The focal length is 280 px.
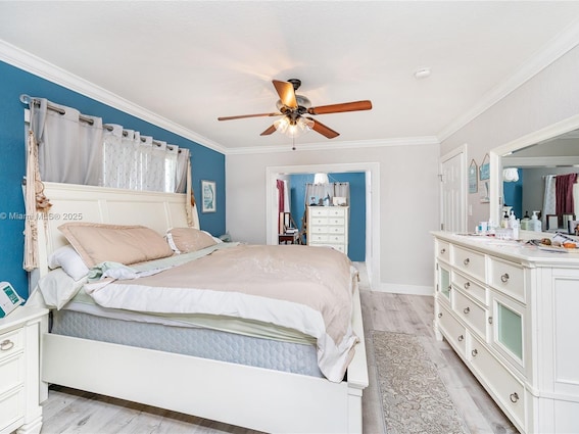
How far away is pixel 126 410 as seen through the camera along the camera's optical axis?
1717 millimetres

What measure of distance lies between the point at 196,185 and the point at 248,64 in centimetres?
237

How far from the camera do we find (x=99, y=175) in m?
2.42

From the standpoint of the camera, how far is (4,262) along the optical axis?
5.84 ft

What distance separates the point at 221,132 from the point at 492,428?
383 centimetres

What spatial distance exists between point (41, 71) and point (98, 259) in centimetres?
148

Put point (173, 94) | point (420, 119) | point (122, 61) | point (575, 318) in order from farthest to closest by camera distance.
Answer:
point (420, 119), point (173, 94), point (122, 61), point (575, 318)

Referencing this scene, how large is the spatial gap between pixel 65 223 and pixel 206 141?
2553 millimetres

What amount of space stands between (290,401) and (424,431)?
85 centimetres

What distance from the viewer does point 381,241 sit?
4.37m

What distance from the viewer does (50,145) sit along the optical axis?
1.98 meters

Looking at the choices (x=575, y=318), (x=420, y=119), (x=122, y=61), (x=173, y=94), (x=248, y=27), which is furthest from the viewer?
(x=420, y=119)

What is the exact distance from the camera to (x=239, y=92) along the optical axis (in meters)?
2.49

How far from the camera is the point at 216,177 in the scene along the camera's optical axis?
4609 millimetres

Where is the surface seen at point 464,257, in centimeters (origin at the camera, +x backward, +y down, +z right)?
(-212, 30, 129)

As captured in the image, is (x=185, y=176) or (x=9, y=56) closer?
(x=9, y=56)

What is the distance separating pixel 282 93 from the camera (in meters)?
1.88

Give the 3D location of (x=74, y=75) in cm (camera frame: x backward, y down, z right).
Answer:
(-215, -114, -173)

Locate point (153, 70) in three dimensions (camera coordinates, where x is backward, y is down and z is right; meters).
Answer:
(-2.10, -1.13, -1.05)

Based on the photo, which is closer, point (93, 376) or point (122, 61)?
point (93, 376)

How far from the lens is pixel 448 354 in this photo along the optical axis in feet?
8.04

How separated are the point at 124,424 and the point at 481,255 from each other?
2.43 meters

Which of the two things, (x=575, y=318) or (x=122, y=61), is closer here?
(x=575, y=318)
